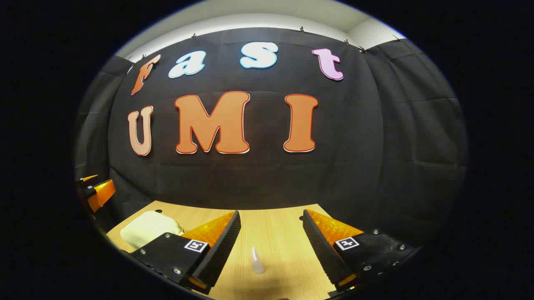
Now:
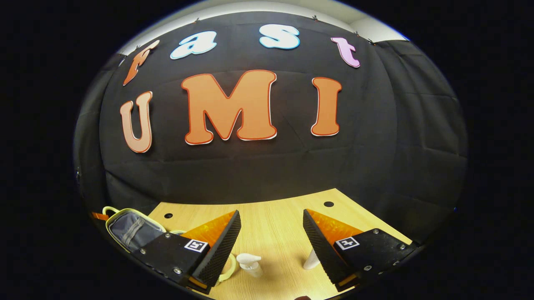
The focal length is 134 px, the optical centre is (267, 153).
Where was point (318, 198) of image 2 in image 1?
[297, 213]
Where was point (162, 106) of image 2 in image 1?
[160, 119]
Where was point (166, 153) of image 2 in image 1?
[161, 159]
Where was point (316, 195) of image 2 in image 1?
[295, 209]
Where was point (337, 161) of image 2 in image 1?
[314, 176]
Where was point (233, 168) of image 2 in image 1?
[213, 176]
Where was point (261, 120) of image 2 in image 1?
[236, 136]
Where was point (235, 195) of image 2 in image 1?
[218, 201]
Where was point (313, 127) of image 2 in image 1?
[285, 144]
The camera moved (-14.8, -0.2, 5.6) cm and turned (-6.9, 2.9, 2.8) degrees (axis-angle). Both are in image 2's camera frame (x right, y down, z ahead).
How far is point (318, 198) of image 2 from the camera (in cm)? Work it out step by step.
Same point in image 1: (297, 213)
Lens distortion: too large to triangulate
Estimated depth ≈ 64.2 cm
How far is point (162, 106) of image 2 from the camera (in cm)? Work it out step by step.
Same point in image 1: (160, 119)
Lens distortion: too large to triangulate
Estimated depth ≈ 39.2 cm
